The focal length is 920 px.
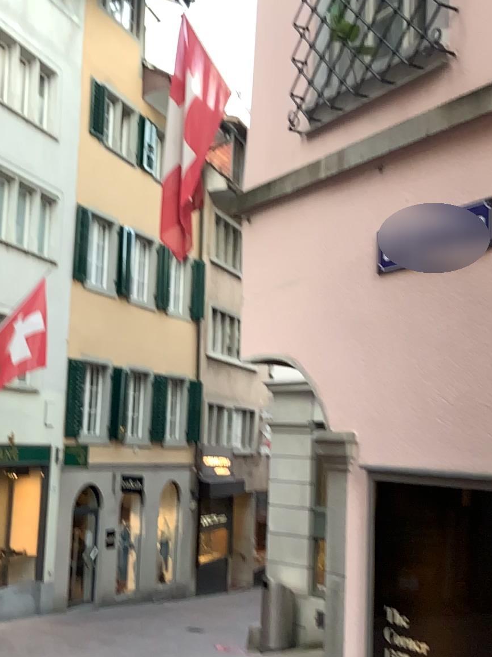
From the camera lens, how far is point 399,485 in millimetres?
4240

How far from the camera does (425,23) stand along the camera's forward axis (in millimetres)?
4381

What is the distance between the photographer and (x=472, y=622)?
375 cm

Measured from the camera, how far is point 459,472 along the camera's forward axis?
3901 millimetres

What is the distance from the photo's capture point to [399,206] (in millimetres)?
4456

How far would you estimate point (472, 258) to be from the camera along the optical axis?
13.1 ft

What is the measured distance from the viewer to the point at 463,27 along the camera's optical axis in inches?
165

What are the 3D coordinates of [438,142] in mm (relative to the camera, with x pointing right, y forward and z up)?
(870, 4267, 842)

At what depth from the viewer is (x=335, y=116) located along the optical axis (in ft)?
16.0

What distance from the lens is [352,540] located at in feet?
14.9
